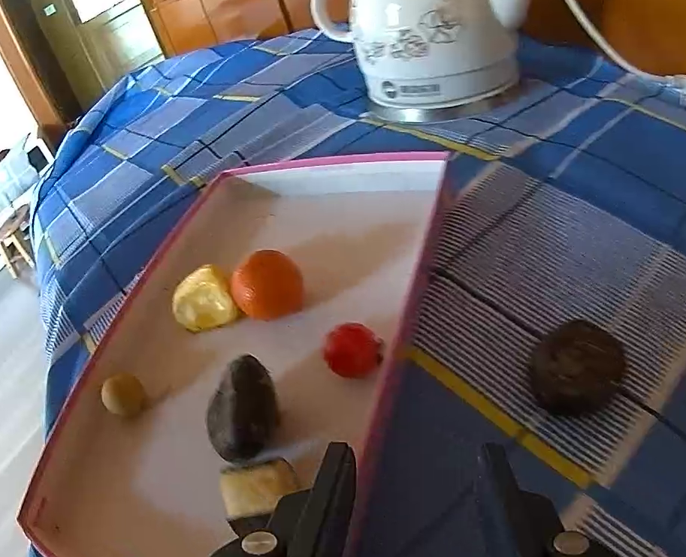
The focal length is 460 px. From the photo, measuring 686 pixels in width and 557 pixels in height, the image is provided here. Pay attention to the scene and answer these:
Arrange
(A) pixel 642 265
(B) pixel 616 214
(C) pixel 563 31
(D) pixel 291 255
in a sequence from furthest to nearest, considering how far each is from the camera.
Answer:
(C) pixel 563 31, (D) pixel 291 255, (B) pixel 616 214, (A) pixel 642 265

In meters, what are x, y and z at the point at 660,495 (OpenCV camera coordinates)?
(0.128, 0.087, 0.140)

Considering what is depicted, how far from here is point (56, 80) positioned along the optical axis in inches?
130.80

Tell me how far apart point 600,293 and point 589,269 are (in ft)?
0.061

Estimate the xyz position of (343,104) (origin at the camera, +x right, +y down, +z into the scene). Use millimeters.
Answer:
(-4, -184, 465)

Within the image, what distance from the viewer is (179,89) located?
2.512 ft

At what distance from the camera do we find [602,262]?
0.231 metres

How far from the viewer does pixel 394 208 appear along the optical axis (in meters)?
0.305

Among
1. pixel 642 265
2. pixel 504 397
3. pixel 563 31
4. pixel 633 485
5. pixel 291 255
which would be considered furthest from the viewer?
pixel 563 31

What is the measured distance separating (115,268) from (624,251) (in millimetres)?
374

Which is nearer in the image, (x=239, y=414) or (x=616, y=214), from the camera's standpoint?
(x=239, y=414)

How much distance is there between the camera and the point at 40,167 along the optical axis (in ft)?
6.012

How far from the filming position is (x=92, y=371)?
253 millimetres

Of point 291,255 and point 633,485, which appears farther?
point 291,255

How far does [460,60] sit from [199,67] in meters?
0.630

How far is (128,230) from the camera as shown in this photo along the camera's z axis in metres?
0.372

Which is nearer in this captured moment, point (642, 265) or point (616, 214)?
point (642, 265)

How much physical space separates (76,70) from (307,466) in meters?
4.584

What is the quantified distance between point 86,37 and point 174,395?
4.551 meters

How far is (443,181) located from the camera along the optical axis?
10.68 inches

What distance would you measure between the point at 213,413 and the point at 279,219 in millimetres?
173

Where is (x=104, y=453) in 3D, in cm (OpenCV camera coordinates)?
(-14.8, 9.9, 23.8)

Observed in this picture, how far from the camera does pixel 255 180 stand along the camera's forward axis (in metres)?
0.361
